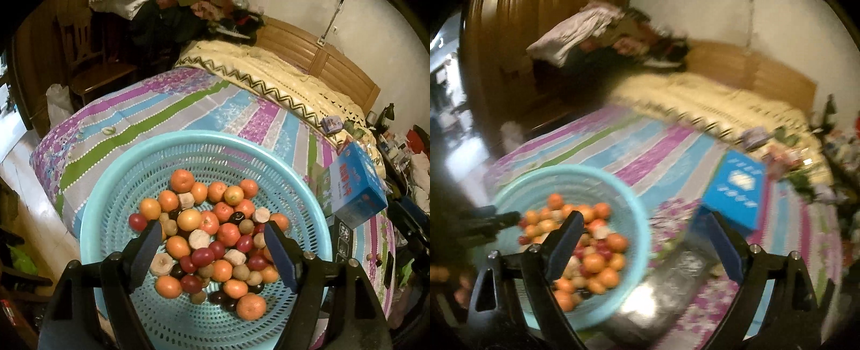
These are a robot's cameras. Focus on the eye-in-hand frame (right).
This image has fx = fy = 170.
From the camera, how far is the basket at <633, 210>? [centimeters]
29.3 cm.

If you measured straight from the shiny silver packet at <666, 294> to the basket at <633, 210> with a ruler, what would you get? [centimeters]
15.8 cm.

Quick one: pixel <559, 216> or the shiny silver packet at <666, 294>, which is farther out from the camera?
Pixel <559, 216>.

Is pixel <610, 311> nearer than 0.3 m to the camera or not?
Yes.

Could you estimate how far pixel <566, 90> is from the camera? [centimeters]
103.6 cm.

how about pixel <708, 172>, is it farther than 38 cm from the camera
Yes.

